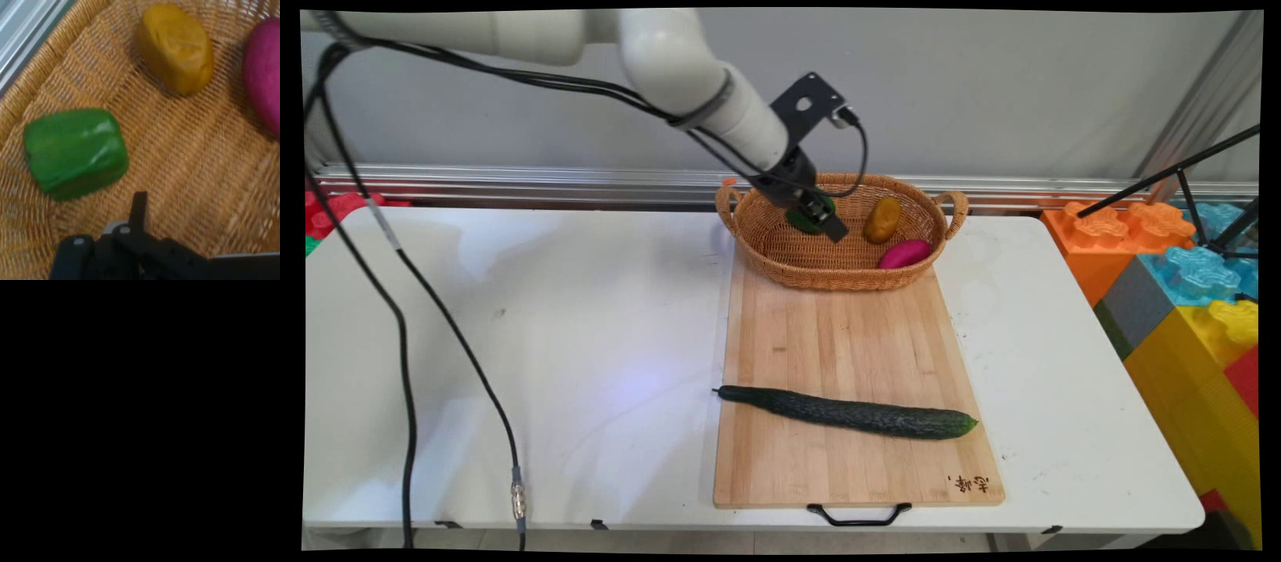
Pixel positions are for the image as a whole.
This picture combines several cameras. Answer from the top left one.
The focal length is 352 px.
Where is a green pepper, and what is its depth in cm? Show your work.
Position in the image: (76, 152)
Edges: (29, 167), (122, 136)
Size in the image = sqrt((122 - 29)^2 + (167 - 136)^2) = 98 px
True size: about 7.8 cm
Depth = focal length * true size / size in the image = 352 * 7.8 / 98 = 28.0 cm
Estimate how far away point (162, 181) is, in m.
0.333
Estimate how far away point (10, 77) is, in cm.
46.8
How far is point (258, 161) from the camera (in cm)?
32.7
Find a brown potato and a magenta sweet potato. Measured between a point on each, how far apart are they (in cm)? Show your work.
Brown potato: at (177, 48), depth: about 31.3 cm
Magenta sweet potato: at (271, 76), depth: about 30.9 cm
Difference across the image: about 8.6 cm
Depth difference = 31.3 - 30.9 = 0.4 cm
Total distance = sqrt(difference across the image^2 + depth difference^2) = sqrt(8.6^2 + 0.4^2) = 8.6 cm
